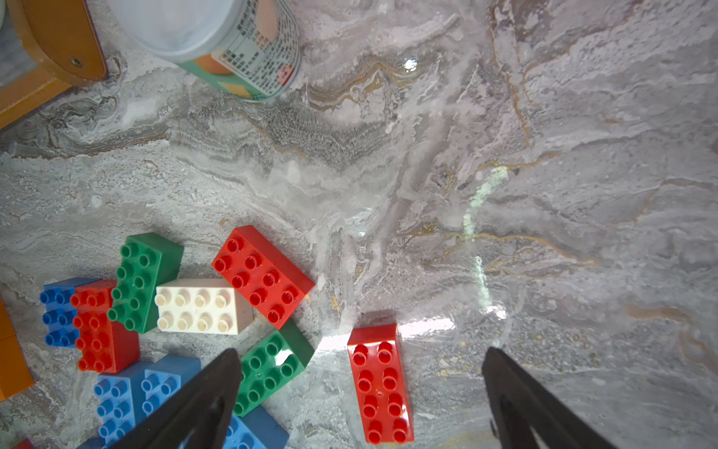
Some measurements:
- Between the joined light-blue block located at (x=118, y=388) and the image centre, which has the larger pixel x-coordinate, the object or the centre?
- the centre
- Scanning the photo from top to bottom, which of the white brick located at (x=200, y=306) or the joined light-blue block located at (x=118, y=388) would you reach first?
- the white brick
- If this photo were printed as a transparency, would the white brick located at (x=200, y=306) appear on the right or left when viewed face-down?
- right
